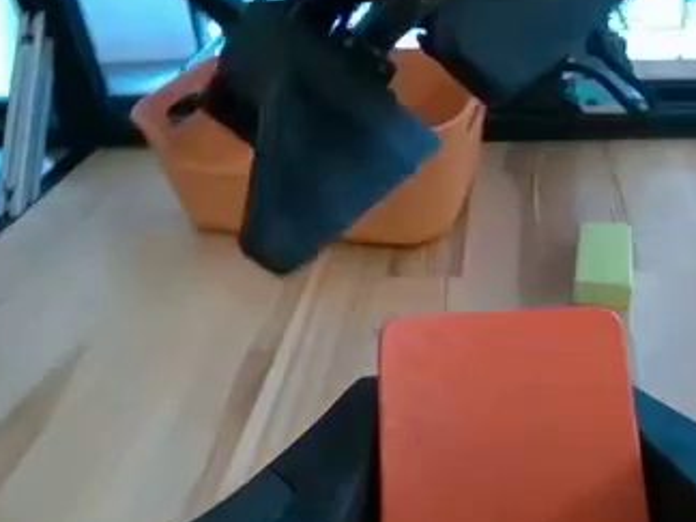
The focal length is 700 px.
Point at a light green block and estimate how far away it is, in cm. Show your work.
Pixel: (604, 235)
Endpoints: (576, 263), (631, 268)
Size in the image = sqrt((631 - 576)^2 + (268 - 263)^2) = 55 px
Actual size ≈ 2.9 cm
Distance = focal length * actual size / size in the image = 700 * 2.9 / 55 = 36.9 cm
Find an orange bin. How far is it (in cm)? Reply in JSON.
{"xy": [203, 155], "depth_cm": 43.4}
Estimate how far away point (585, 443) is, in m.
0.08
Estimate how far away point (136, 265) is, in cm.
42.5
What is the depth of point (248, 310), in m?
0.38
